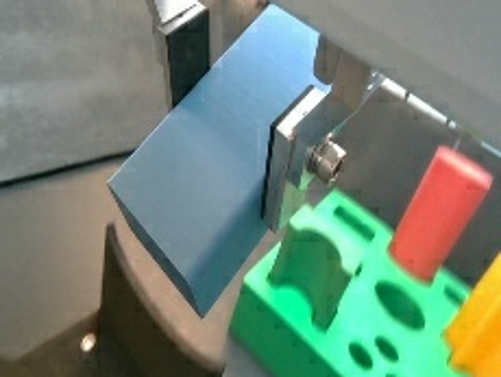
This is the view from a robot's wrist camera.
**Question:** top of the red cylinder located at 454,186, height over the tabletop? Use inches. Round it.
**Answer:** around 6 in

